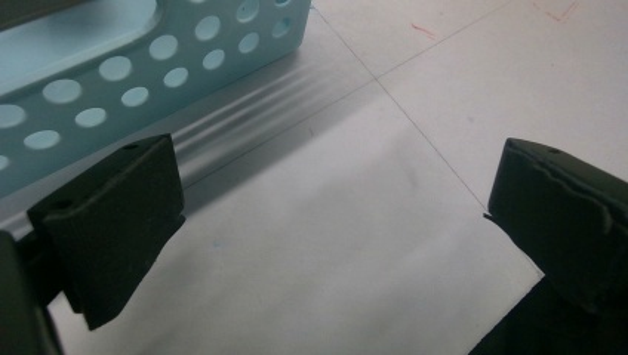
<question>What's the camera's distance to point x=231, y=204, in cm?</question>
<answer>Roughly 12.1 cm from the viewpoint.</answer>
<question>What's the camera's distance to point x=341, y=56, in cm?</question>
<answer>Roughly 15.1 cm from the viewpoint.</answer>
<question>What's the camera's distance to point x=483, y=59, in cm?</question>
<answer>Roughly 16.1 cm from the viewpoint.</answer>
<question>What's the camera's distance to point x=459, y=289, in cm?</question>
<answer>Roughly 12.1 cm from the viewpoint.</answer>
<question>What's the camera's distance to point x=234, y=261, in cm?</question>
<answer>Roughly 11.4 cm from the viewpoint.</answer>
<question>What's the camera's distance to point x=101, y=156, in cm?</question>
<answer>Roughly 11.8 cm from the viewpoint.</answer>
